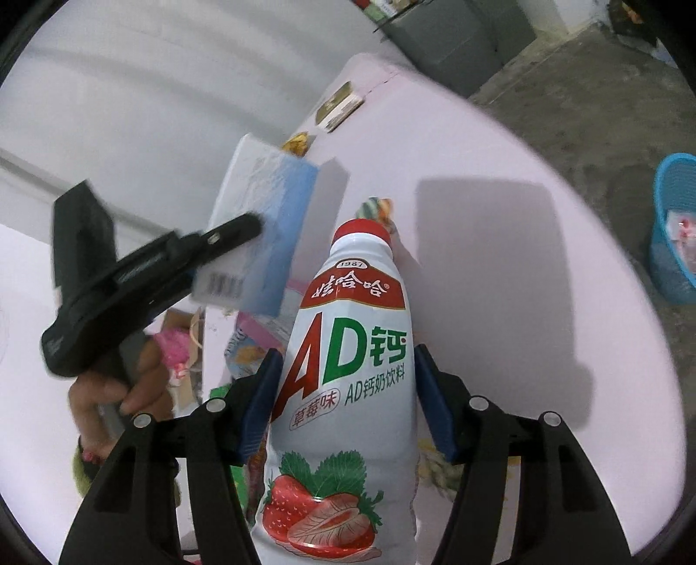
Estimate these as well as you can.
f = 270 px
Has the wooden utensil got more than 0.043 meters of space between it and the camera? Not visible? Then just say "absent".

absent

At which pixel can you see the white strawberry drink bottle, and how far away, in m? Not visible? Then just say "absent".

<348, 383>, 0.087 meters

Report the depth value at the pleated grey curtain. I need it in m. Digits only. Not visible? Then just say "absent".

absent

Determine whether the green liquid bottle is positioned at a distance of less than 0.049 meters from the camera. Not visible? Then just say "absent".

absent

